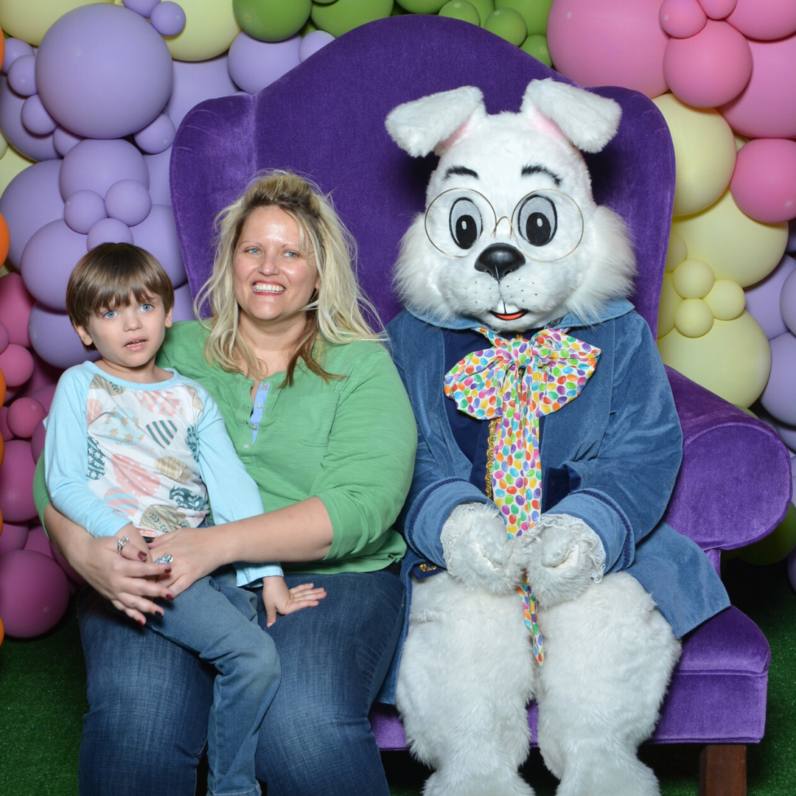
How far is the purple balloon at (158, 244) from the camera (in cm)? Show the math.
Edges: (156, 204), (174, 286)
Physical size ≈ 21.2 cm
Apparent size = √((174 − 156)² + (286 − 204)²) = 84 px
Focal length ≈ 900 px
Distance from the camera = focal length × physical size / apparent size = 900 × 21.2 / 84 = 227.1 cm
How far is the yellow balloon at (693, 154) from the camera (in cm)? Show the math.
Edges: (669, 92), (691, 214)
Physical size ≈ 30.5 cm
Apparent size = √((691 − 669)² + (214 − 92)²) = 124 px
Distance from the camera = focal length × physical size / apparent size = 900 × 30.5 / 124 = 221.4 cm
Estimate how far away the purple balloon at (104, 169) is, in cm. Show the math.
Edges: (59, 172), (148, 169)
Physical size ≈ 22.4 cm
Apparent size = √((148 − 59)² + (172 − 169)²) = 89 px
Distance from the camera = focal length × physical size / apparent size = 900 × 22.4 / 89 = 226.5 cm
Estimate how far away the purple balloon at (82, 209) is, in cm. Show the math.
Edges: (85, 189), (85, 234)
Physical size ≈ 10.9 cm
Apparent size = 234 − 189 = 45 px
Distance from the camera = focal length × physical size / apparent size = 900 × 10.9 / 45 = 218.0 cm
